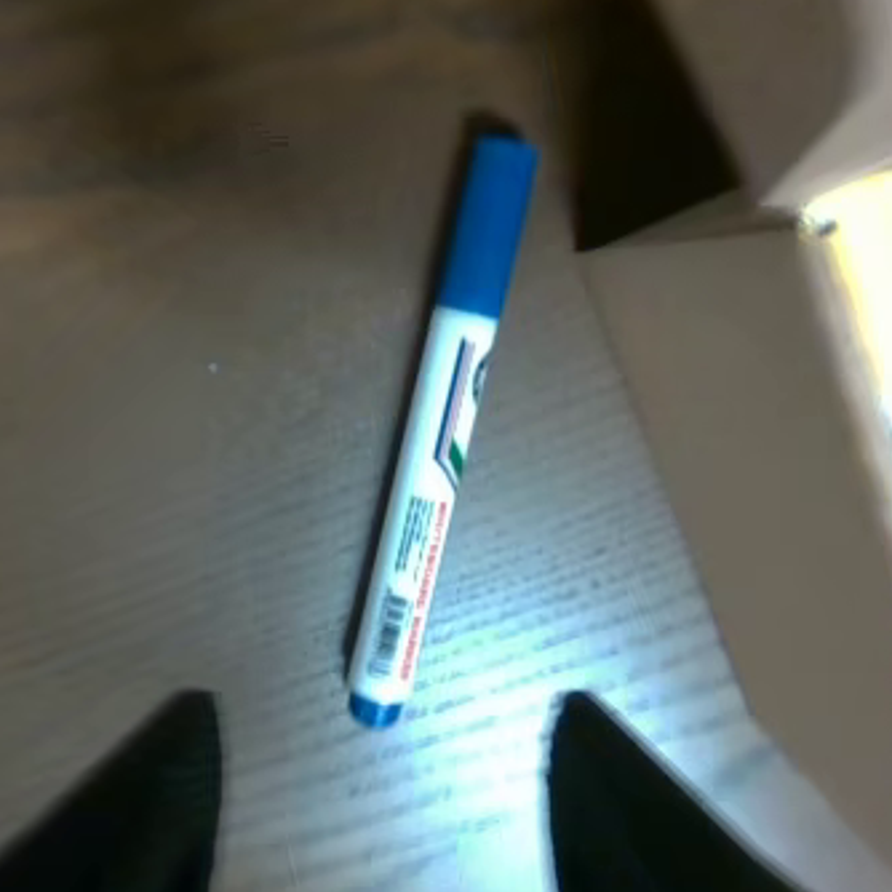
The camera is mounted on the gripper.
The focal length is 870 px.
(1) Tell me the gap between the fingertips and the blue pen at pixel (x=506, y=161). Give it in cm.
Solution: 13.8 cm.
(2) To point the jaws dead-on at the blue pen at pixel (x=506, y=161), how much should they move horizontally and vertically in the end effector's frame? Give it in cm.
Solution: 2.9 cm right, 4.1 cm up.
